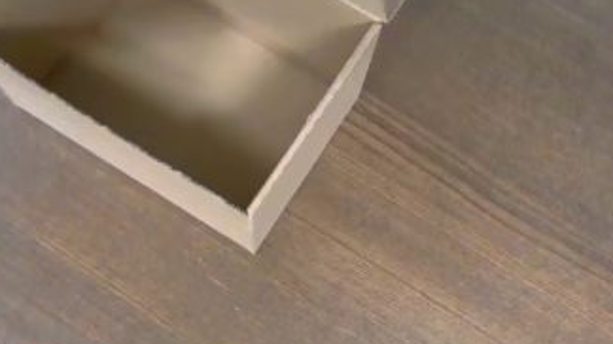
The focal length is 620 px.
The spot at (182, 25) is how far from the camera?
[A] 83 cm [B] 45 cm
[B] 45 cm
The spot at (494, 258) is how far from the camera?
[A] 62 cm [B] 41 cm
[B] 41 cm
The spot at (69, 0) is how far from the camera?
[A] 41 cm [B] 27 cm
[A] 41 cm
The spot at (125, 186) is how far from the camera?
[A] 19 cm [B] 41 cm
[B] 41 cm
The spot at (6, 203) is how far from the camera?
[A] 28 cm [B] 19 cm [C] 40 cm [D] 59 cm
[C] 40 cm
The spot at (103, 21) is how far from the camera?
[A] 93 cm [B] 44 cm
[B] 44 cm
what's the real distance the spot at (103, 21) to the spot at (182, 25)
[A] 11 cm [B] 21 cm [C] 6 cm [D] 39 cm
[C] 6 cm
